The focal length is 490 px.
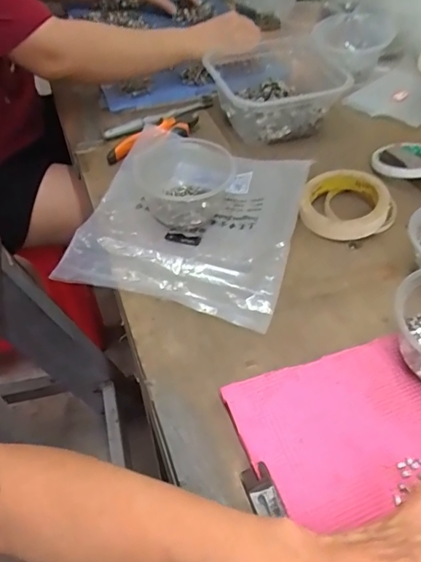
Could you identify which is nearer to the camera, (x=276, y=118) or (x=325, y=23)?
(x=276, y=118)

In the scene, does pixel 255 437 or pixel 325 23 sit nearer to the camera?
pixel 255 437

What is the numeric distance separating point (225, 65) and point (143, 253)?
339mm

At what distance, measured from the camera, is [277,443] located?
385mm

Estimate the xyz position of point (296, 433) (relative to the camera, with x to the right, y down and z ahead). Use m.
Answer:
(0.069, 0.122, 0.392)

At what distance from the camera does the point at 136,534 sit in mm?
288

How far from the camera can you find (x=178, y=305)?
48.6 centimetres

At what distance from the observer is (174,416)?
41.9 centimetres

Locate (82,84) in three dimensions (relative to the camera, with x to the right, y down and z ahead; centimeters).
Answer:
(-19.1, -29.3, 72.2)

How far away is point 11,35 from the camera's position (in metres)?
0.638

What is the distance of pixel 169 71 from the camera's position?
77.1 cm

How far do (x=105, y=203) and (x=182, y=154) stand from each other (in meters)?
0.114

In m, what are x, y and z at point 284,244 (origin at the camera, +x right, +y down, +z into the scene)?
(0.080, -0.039, 0.531)

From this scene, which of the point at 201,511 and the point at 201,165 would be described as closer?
the point at 201,511

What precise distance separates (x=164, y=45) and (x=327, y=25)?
264 mm

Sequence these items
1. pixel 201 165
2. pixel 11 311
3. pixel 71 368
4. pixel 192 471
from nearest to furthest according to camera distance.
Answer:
pixel 192 471 → pixel 201 165 → pixel 11 311 → pixel 71 368

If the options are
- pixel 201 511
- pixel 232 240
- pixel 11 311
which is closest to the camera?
pixel 201 511

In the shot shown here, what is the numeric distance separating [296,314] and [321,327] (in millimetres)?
28

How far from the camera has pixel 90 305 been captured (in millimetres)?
1253

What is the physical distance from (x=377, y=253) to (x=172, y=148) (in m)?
0.271

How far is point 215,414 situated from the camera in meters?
0.418

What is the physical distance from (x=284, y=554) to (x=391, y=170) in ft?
1.554

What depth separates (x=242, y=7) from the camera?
92.1 centimetres
